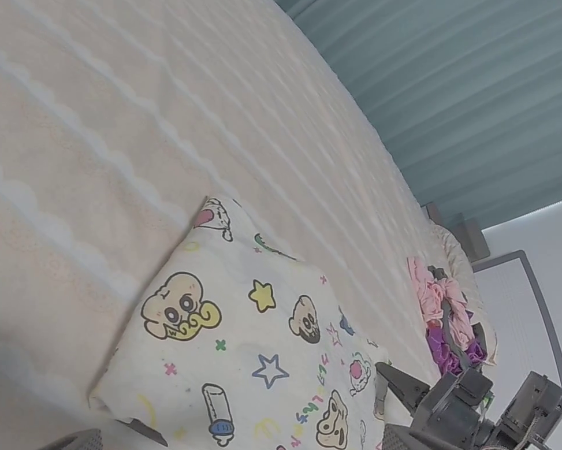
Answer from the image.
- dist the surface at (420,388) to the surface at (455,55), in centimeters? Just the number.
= 160.6
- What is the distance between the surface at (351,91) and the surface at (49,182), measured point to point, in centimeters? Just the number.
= 161.6
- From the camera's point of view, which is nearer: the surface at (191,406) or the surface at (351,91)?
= surface at (191,406)
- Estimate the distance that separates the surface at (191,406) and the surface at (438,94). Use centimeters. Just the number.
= 175.5
